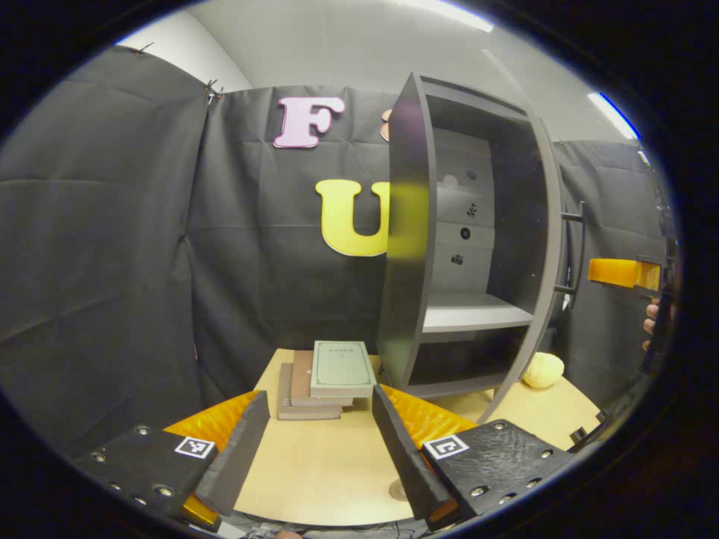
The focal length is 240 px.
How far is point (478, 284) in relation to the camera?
2.617 feet

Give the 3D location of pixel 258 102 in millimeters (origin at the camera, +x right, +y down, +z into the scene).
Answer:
(-397, -837, 733)

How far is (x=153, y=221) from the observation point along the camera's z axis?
0.582 m

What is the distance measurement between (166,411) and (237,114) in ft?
4.779

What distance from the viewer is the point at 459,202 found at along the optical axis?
0.729 m

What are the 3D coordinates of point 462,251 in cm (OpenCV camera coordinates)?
(35.0, -7.0, 75.7)

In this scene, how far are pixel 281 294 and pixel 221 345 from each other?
37.5 centimetres

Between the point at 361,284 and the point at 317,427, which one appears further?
the point at 361,284

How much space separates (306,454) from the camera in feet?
1.349

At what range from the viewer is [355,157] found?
0.854 m

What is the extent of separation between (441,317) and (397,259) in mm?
217

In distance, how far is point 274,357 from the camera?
0.848 meters

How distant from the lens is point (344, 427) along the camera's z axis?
0.531m

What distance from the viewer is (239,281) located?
33.08 inches

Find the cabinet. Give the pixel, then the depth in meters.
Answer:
[472, 239], 0.753 meters

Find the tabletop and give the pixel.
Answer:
(322, 479)

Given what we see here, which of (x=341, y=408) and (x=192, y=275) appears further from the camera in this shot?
(x=192, y=275)

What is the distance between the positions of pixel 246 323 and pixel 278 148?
0.823m
